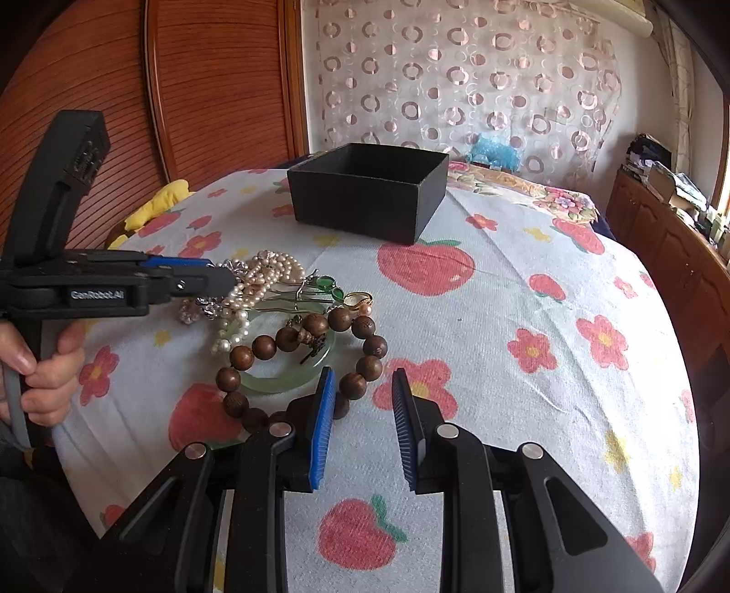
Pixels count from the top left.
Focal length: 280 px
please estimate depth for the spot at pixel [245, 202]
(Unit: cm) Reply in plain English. The range from the camera to the spot at pixel [245, 202] is 33.0 centimetres.
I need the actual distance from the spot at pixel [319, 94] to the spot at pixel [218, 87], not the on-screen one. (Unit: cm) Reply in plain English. Measured point to point, the spot at pixel [319, 94] and the spot at pixel [218, 87] are 140.9 centimetres apart.
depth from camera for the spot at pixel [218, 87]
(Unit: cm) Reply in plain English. The spot at pixel [218, 87] sits 70.9 centimetres from the camera.
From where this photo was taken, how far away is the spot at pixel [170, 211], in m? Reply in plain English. From the lens, the spot at pixel [170, 211] is about 0.349 metres away.
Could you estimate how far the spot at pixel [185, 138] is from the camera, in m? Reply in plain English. The spot at pixel [185, 138] has a depth from the camera of 0.694 metres.
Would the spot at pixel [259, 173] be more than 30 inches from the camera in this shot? No.
